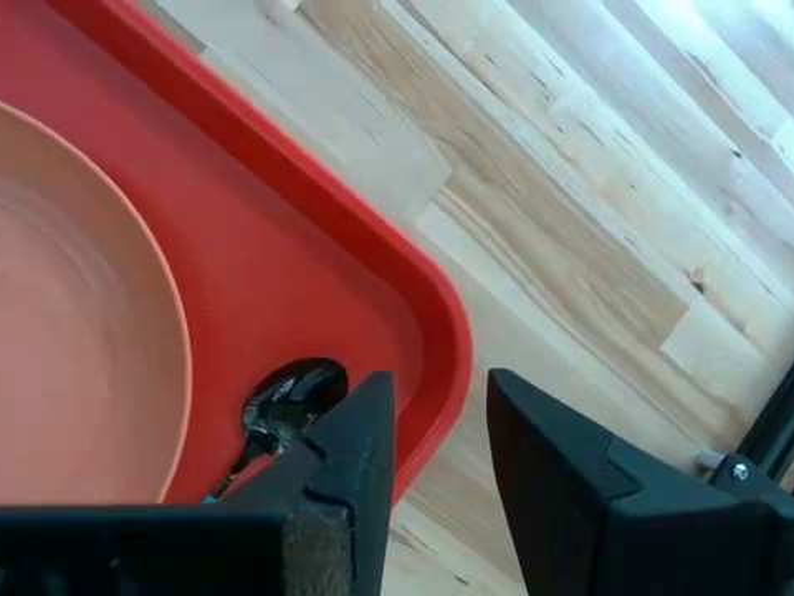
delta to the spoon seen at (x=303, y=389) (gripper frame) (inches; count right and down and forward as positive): [-2, 3, 5]
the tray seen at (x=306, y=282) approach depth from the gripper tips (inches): 7
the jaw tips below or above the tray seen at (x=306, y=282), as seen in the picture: below
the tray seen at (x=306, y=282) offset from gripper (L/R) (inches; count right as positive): -2
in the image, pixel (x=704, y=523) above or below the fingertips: below
